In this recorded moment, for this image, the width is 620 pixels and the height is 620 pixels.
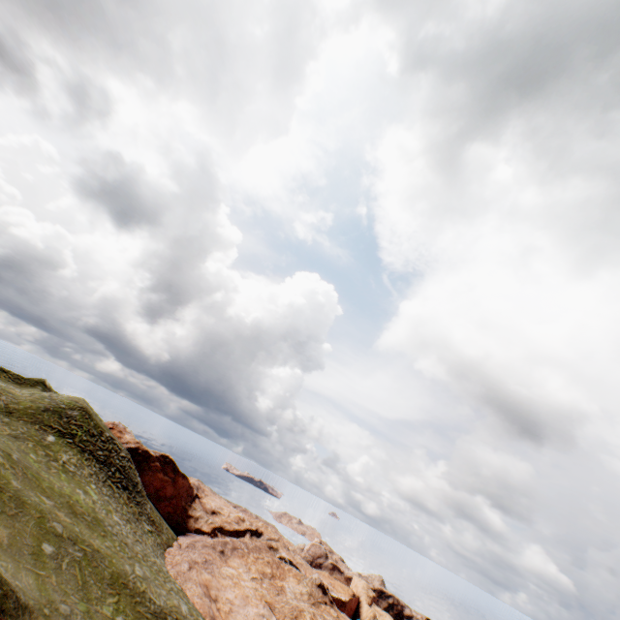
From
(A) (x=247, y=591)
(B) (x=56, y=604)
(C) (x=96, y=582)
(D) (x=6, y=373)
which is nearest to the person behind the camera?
(B) (x=56, y=604)

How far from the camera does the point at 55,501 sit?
2370cm

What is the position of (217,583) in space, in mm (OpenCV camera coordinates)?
(-10706, 31671, 35875)

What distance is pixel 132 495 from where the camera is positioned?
130 ft

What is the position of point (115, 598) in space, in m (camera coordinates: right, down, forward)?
(-12.42, 18.43, 19.83)

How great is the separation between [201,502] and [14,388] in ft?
151

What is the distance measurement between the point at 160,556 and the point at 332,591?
162 ft

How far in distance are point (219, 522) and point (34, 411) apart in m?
44.5

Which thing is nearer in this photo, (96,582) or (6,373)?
(96,582)

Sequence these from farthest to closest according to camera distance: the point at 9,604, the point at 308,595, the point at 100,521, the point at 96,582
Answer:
the point at 308,595
the point at 100,521
the point at 96,582
the point at 9,604

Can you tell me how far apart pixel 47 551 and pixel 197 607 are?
57.9 ft

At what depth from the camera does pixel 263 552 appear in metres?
55.2

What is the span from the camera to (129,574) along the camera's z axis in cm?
2297

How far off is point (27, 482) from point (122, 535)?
38.5 ft

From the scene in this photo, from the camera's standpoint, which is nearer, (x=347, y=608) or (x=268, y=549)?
(x=268, y=549)

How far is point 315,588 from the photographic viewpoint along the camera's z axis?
170 ft

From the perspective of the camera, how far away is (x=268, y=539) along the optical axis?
70625mm

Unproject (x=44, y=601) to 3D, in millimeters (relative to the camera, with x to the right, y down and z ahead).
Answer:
(-12210, 13367, 14234)

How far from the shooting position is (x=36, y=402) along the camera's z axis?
3828 cm

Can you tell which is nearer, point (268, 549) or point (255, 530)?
point (268, 549)

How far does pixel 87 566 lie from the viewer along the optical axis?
19.9 meters

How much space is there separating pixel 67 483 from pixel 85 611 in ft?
55.1

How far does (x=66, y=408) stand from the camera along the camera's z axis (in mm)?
40094
